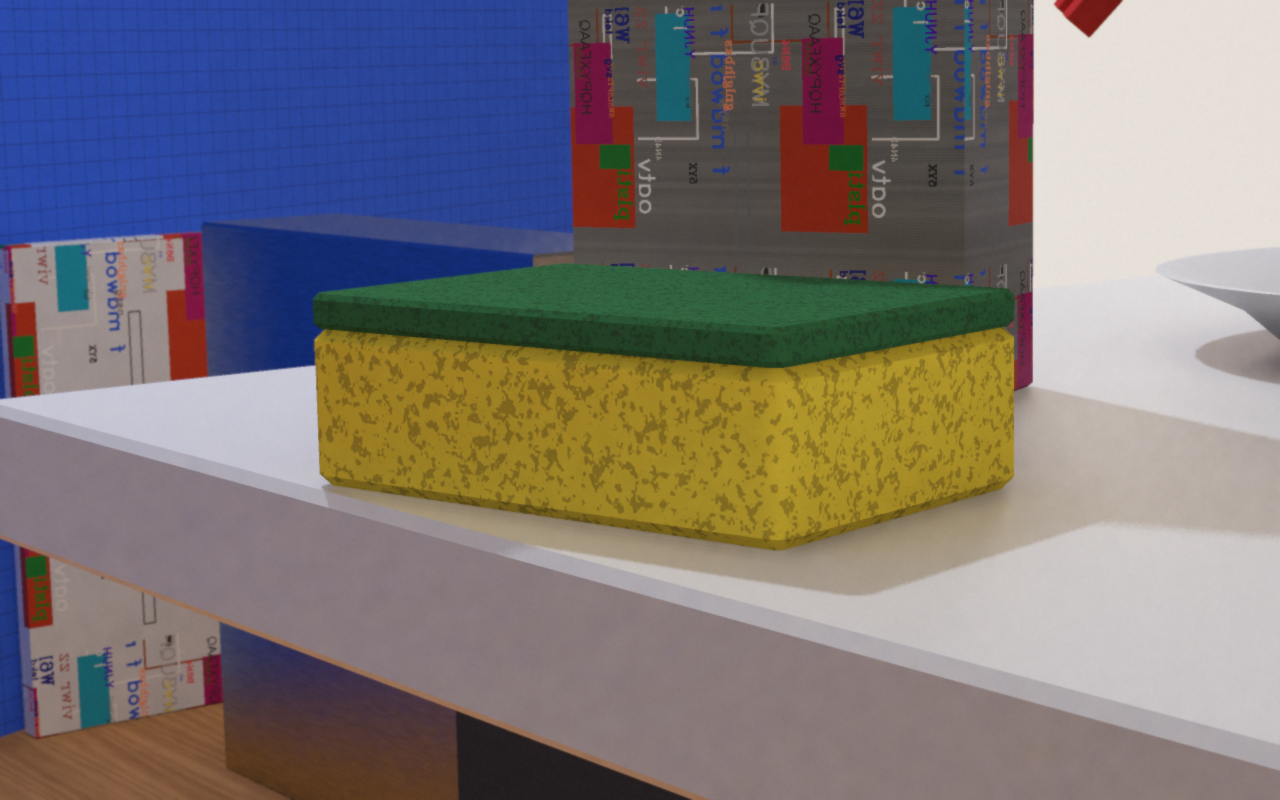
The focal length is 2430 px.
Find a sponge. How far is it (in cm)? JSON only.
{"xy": [670, 397], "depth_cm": 36.2}
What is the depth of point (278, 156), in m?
4.044
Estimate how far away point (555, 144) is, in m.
4.766
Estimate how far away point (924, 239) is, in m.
0.484
